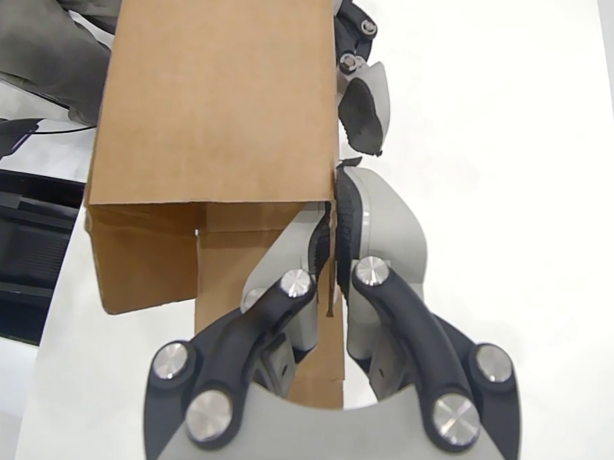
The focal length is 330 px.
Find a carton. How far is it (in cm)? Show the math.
Pixel: (218, 137)
Edges: (92, 162), (337, 156)
Apparent size = sqrt((337 - 92)^2 + (162 - 156)^2) = 245 px
True size ≈ 8.0 cm
Depth = focal length * true size / apparent size = 330 * 8.0 / 245 = 10.8 cm
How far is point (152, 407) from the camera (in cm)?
6.0
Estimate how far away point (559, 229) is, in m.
0.33
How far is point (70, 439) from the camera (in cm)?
30.4
